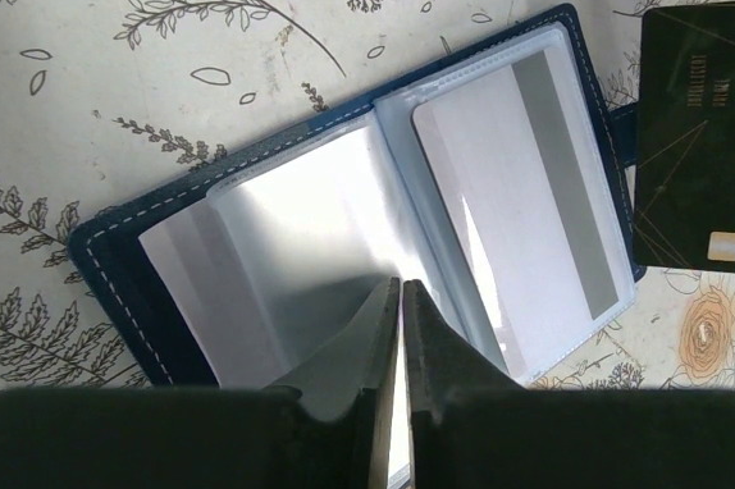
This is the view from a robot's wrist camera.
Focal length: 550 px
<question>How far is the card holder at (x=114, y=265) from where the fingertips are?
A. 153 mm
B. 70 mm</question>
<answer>B. 70 mm</answer>
